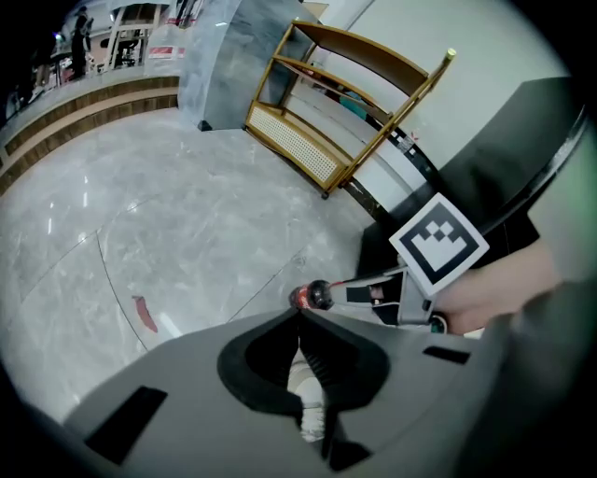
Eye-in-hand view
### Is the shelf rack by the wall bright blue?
No, the rack's frame is a golden-brown colour.

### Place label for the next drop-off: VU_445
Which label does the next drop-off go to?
The next drop-off goes to VU_445.

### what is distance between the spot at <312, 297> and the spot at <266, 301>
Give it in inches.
6.2 inches

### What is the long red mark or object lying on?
It's on the grey marbled floor.

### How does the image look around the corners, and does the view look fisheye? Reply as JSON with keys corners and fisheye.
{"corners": "dark", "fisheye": true}

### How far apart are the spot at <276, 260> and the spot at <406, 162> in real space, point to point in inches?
33.0 inches

